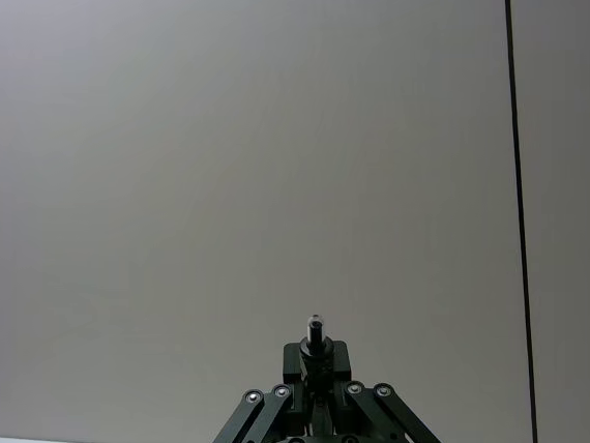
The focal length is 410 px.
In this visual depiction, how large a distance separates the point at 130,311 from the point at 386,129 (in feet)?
1.273

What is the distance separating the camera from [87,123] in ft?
1.574

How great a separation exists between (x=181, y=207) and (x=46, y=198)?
190 mm

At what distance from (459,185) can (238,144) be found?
0.226 metres

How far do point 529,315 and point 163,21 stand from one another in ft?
1.535

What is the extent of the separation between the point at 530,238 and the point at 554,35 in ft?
0.560

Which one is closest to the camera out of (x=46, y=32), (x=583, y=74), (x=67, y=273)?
(x=583, y=74)

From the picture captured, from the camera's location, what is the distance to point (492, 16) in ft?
1.114

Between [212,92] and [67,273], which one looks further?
[67,273]

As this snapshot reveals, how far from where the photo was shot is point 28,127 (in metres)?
0.501

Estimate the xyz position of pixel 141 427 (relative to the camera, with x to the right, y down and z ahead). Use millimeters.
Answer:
(-216, 291, 567)

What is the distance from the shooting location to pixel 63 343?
0.569 m

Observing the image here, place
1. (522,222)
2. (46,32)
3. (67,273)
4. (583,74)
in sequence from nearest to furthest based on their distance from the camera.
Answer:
(583,74)
(522,222)
(46,32)
(67,273)

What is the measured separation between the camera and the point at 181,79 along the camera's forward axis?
438 mm

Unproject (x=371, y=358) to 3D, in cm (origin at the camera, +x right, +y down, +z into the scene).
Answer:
(8.3, 14.9, 43.7)

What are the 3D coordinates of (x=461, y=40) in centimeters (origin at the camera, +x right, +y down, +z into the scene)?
(14.4, -15.6, 35.1)

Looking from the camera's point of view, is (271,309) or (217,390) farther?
(217,390)

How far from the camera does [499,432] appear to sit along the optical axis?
1.340ft

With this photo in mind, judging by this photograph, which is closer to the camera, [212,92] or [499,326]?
[499,326]

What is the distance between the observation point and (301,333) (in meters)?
0.459

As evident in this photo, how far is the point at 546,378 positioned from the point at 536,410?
0.037 metres

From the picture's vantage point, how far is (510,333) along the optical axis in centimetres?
38.6

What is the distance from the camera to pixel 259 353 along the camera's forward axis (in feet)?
1.584
